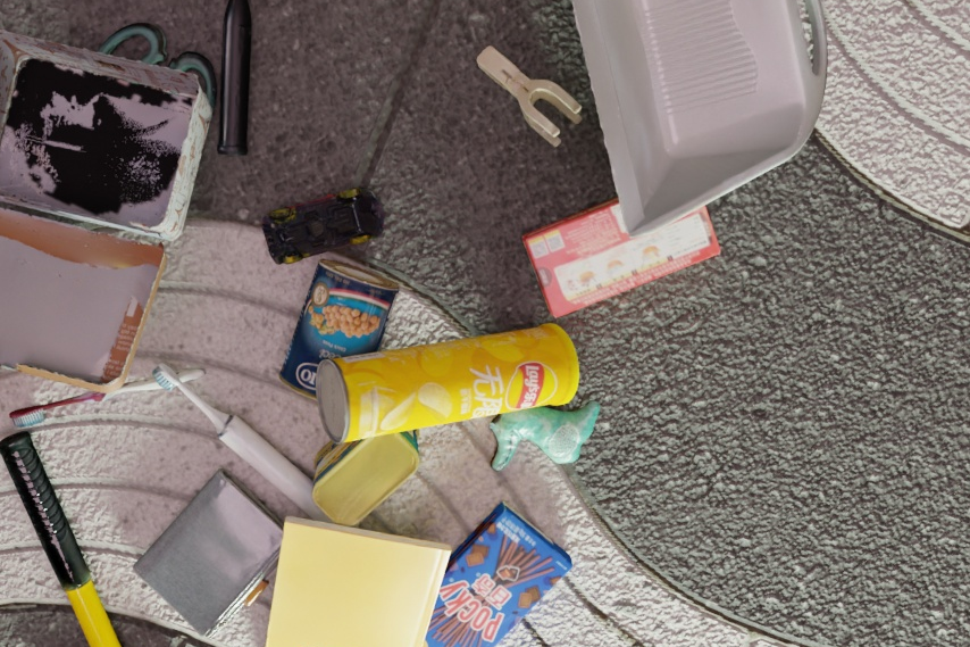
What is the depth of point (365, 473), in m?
0.889
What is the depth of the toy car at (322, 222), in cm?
90.2
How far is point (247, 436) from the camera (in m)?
0.928
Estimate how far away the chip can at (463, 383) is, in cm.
86.6
